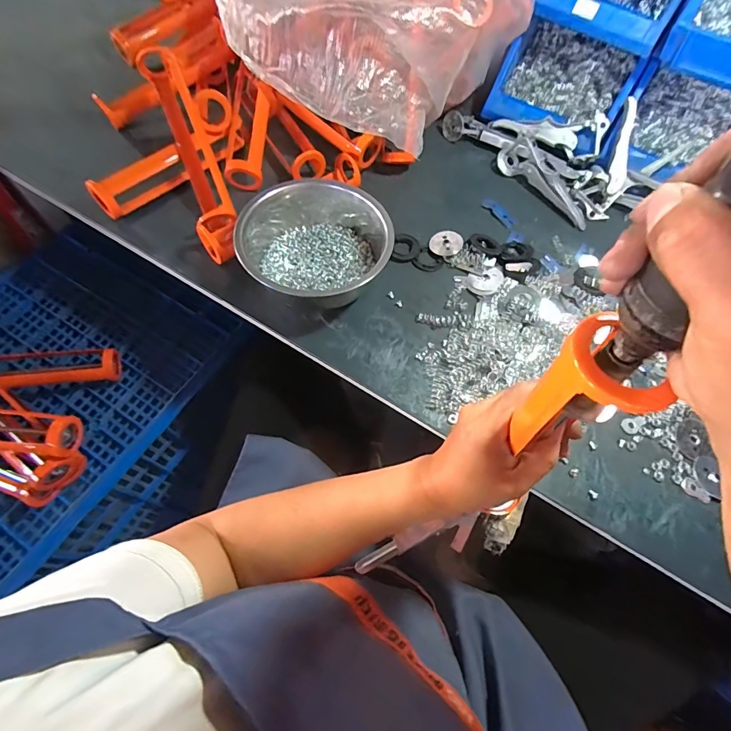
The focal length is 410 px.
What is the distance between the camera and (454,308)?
1.755 ft

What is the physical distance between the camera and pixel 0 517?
0.583 m

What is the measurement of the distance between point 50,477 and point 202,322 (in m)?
0.316

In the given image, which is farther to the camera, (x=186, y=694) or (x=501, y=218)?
(x=501, y=218)

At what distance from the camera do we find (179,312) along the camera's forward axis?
2.389ft

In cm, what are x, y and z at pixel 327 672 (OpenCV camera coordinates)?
(-2.2, 17.4, 23.2)

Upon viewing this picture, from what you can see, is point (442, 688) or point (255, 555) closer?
point (442, 688)

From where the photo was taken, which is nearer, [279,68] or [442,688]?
[442,688]

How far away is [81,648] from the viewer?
19.2 centimetres

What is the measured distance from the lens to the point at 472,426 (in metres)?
0.286

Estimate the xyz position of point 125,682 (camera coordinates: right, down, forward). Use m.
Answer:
(-0.111, 0.147, 0.189)

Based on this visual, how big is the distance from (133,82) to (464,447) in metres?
0.884

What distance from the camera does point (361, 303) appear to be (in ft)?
1.765

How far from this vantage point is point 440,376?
1.586ft

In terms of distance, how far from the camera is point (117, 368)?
67.2 centimetres

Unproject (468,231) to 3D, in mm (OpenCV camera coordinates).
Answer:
(154, -201, 611)

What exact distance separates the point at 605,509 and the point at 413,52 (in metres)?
0.609

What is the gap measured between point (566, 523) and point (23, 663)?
77.7 centimetres

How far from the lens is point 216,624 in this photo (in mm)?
228

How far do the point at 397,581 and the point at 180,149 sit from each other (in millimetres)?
640

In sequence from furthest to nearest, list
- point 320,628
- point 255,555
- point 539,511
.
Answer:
point 539,511 → point 255,555 → point 320,628

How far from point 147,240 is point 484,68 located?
0.576 m

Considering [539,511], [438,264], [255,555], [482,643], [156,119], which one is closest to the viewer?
[255,555]
